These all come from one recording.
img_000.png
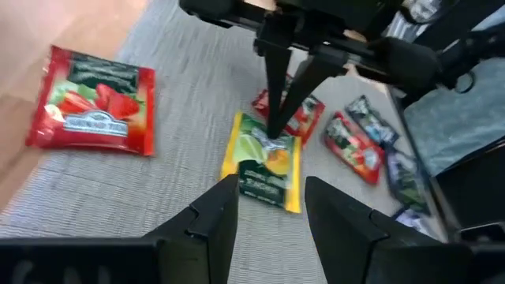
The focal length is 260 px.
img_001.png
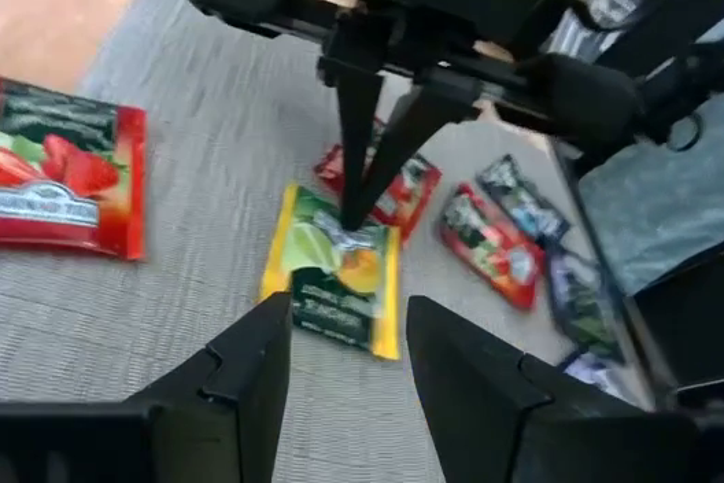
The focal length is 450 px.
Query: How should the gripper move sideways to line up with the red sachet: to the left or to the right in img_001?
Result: left
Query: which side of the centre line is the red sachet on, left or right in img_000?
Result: left
